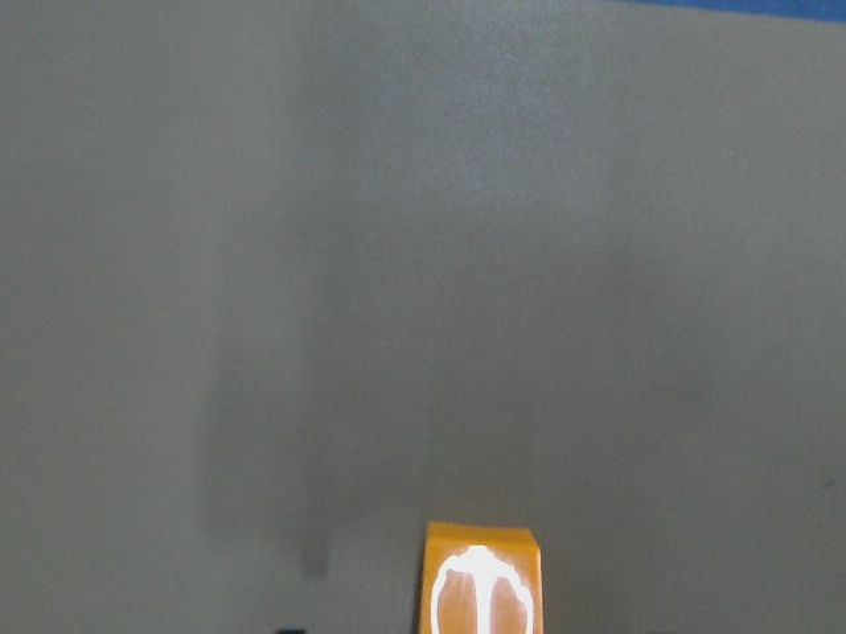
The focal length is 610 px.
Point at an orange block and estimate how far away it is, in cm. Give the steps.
Position in the image: (480, 588)
Endpoints: (422, 577), (539, 577)
Size in the image = 539 − 422 = 117 px
True size ≈ 3.1 cm
Distance = focal length × true size / size in the image = 610 × 3.1 / 117 = 16.2 cm
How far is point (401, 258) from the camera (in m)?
0.19
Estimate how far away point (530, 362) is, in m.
0.19
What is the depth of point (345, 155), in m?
0.19
